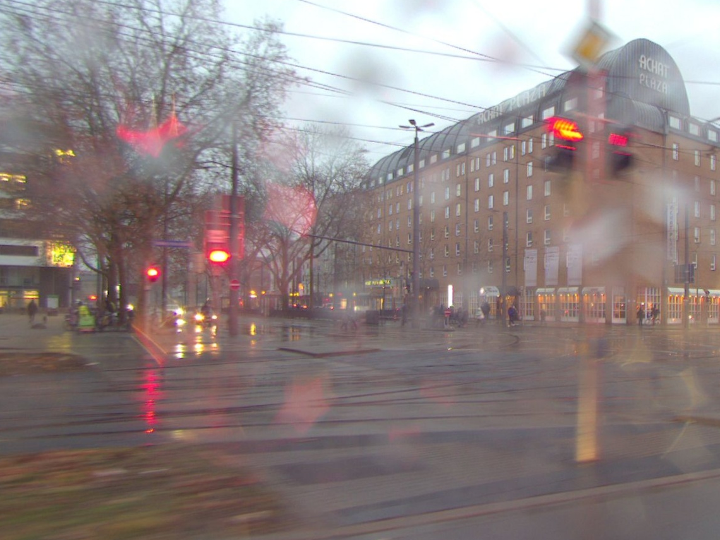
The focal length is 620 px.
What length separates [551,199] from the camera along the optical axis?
19.7 ft

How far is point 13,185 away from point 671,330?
5382 centimetres

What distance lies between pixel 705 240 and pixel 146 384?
227ft

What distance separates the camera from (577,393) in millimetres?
5836

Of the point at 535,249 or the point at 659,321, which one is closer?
the point at 659,321

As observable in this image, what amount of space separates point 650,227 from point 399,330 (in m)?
34.8

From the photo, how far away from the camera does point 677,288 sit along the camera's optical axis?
5705 cm

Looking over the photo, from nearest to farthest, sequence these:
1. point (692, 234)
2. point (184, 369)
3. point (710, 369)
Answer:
point (710, 369), point (184, 369), point (692, 234)

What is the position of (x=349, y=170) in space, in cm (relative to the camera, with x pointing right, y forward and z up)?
(-82, 6267, 943)

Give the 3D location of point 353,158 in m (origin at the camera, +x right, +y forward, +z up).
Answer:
(-0.46, 63.22, 10.65)

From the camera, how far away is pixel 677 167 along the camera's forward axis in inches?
2498

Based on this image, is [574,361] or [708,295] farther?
[708,295]

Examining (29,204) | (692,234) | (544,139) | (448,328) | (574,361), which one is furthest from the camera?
(692,234)

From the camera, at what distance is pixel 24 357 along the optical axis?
17.2 m

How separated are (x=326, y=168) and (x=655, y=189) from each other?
110 feet

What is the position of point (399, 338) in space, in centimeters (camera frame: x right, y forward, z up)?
(265, 4062, -432)

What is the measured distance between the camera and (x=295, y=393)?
36.1ft

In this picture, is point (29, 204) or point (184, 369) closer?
point (184, 369)

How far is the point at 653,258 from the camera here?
200 feet

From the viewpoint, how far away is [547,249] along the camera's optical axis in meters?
63.8

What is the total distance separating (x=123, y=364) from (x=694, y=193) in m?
66.2

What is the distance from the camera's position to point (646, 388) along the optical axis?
11.1 m

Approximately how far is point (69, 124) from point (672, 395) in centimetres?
2645
